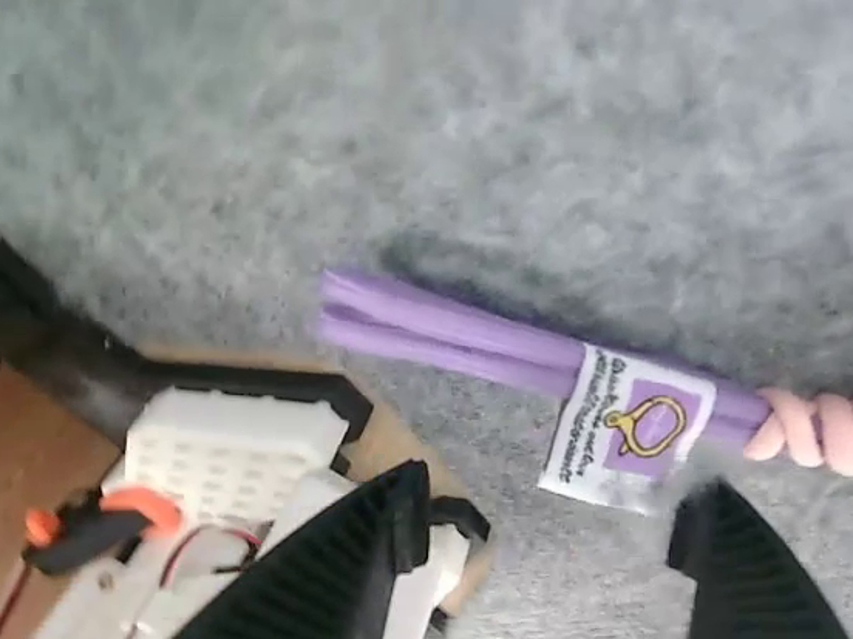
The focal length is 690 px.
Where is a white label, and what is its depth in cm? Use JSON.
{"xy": [634, 417], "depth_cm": 13.9}
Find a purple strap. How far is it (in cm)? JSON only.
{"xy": [373, 315], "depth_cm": 13.9}
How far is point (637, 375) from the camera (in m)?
0.136
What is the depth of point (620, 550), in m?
0.191
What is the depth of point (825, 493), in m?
0.155
